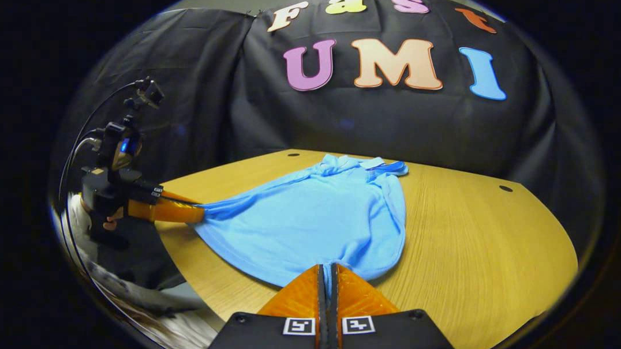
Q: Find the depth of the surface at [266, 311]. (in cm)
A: 6.9 centimetres
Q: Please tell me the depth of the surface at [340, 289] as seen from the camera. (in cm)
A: 9.2 centimetres
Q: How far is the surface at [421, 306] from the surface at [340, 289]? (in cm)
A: 9.4 centimetres
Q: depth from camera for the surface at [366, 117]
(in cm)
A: 71.8 centimetres
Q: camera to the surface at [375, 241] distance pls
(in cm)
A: 21.2 centimetres
